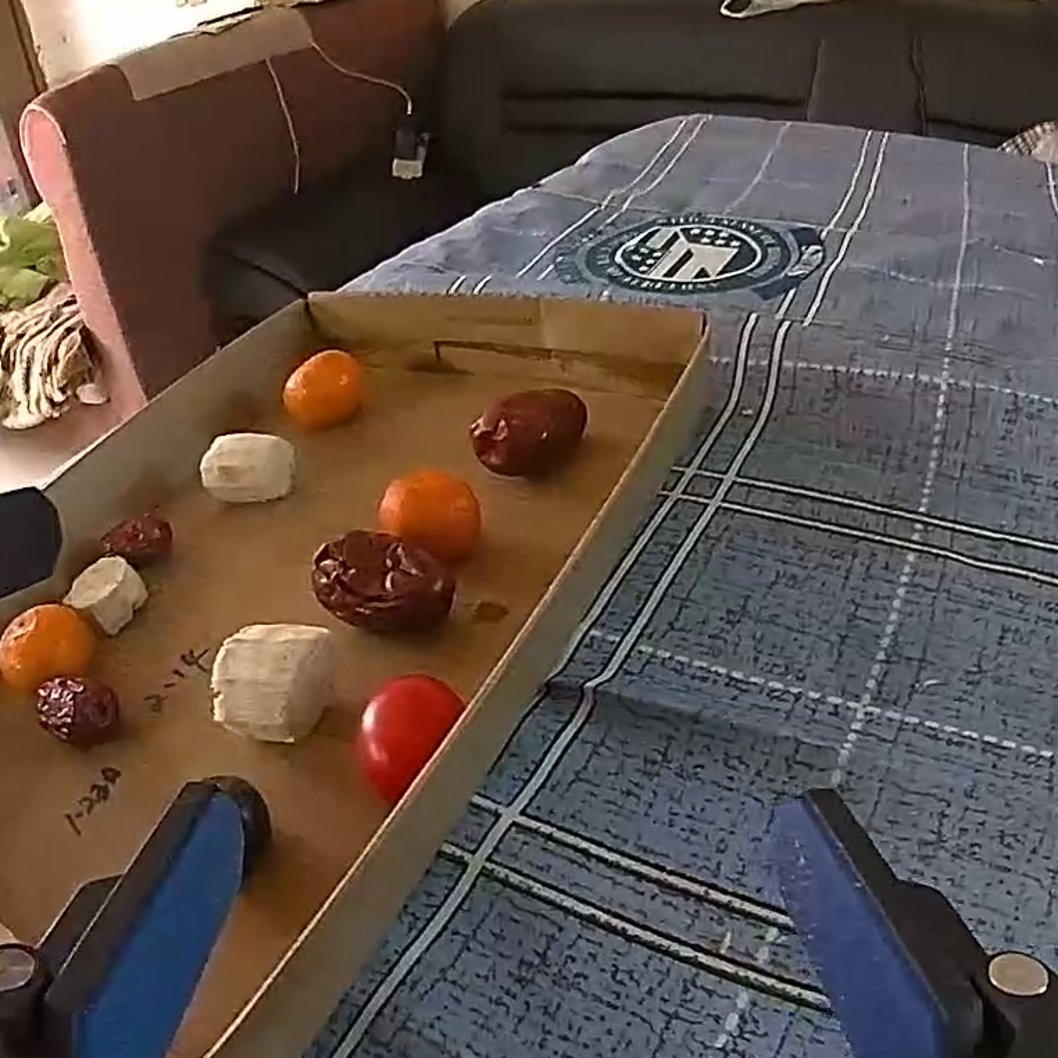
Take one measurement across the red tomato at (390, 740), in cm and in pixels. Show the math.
Real size ≈ 2.8 cm
Edge pixels: (365, 776), (435, 679)
Size in pixels = √((435 − 365)² + (776 − 679)²) = 120 px
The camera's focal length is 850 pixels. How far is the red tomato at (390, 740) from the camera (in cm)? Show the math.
Distance = focal length × real size ÷ size in pixels = 850 × 2.8 ÷ 120 = 19.8 cm
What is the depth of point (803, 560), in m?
0.260
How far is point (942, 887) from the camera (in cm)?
16.9
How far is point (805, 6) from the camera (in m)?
1.126
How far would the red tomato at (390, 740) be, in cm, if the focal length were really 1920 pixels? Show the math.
Distance = focal length × real size ÷ size in pixels = 1920 × 2.8 ÷ 120 = 44.8 cm
